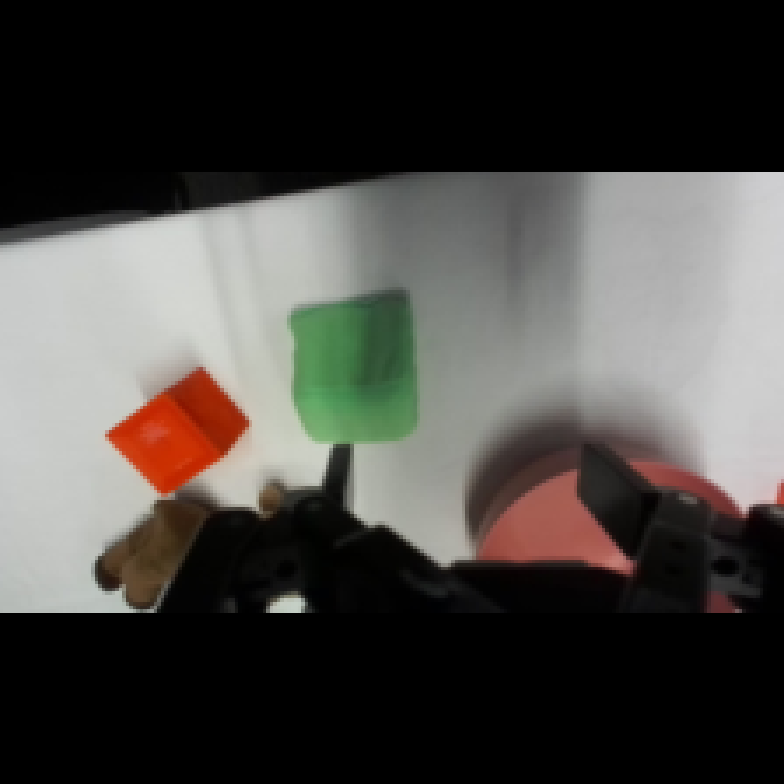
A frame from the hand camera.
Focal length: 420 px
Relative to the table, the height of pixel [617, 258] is 0.0cm.
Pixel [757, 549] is 20.0cm above the table.
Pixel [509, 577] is 21.9cm above the table.
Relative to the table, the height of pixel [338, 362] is 3.8cm.
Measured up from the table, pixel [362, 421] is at 4.0cm.
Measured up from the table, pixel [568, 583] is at 22.0cm.
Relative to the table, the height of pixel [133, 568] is 4.6cm.
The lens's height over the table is 28.7cm.
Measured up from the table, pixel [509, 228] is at 0.0cm.
